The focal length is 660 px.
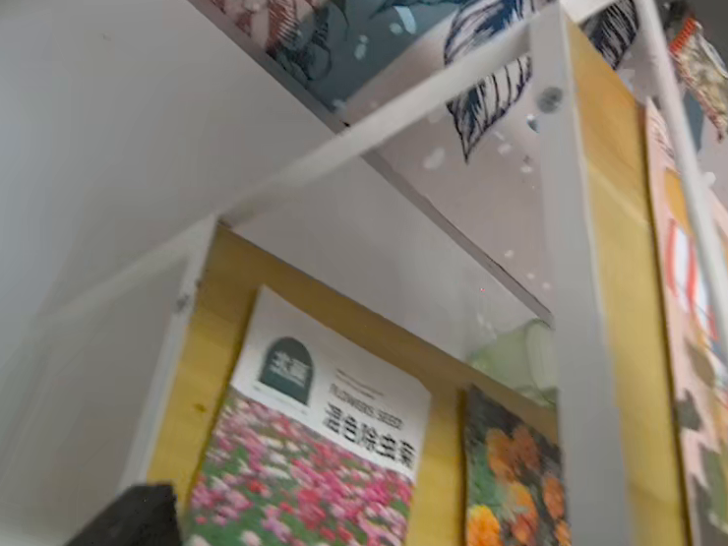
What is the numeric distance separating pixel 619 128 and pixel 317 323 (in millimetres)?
177

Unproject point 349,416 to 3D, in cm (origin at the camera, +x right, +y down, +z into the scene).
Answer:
(-0.3, 5.7, 31.6)

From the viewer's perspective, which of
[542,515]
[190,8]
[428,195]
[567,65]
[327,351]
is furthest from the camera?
[428,195]

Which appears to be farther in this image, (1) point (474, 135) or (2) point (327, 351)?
(1) point (474, 135)

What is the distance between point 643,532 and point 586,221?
5.9cm

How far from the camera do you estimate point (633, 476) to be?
0.12m

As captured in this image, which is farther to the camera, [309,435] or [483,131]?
[483,131]

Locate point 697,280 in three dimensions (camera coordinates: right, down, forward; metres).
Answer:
(0.095, 0.003, 0.178)

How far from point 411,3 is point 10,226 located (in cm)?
34.2

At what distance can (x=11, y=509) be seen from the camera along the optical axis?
380 millimetres

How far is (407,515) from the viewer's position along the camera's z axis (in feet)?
1.07

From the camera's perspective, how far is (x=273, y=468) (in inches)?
11.10

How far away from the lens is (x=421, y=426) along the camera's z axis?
34.9cm

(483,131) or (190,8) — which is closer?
(190,8)

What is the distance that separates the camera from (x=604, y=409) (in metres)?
0.13

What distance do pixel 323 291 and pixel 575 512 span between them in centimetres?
21.2

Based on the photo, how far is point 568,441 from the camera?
13.0 centimetres

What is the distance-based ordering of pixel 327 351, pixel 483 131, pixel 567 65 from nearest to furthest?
pixel 567 65
pixel 327 351
pixel 483 131

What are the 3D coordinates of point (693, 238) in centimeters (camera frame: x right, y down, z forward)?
(9.4, -0.8, 17.9)

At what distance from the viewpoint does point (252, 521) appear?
0.27 m

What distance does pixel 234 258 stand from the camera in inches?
11.68

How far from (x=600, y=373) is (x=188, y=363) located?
177 millimetres

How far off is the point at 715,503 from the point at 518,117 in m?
0.55
